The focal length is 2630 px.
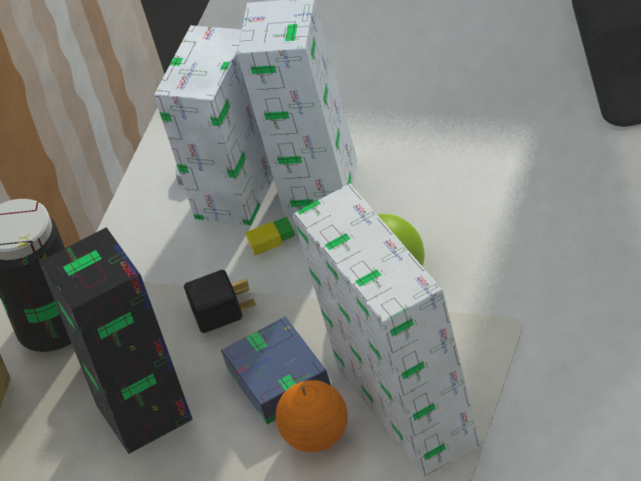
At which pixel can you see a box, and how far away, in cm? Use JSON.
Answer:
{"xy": [214, 127], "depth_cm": 250.4}

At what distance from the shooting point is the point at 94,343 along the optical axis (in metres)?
2.31

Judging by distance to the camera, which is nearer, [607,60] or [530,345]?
[530,345]

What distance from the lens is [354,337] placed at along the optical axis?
230.8 centimetres

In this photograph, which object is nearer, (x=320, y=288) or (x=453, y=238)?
(x=320, y=288)

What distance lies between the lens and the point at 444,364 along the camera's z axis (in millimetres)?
2250

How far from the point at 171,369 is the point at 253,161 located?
0.958ft

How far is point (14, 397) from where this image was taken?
249.4cm

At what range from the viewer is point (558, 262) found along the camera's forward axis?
97.57 inches

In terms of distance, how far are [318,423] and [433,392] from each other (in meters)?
0.12

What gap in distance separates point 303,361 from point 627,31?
52.7 cm

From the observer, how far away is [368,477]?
233.9 centimetres

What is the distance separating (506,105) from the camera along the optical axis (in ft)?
8.67

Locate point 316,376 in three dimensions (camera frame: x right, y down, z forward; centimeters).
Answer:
(-0.3, 12.4, 239.9)

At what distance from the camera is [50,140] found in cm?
330.2

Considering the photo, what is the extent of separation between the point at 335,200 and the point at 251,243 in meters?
0.28

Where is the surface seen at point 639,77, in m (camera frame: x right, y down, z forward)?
(0.318, -0.162, 2.618)

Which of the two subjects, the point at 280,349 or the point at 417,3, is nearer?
the point at 280,349
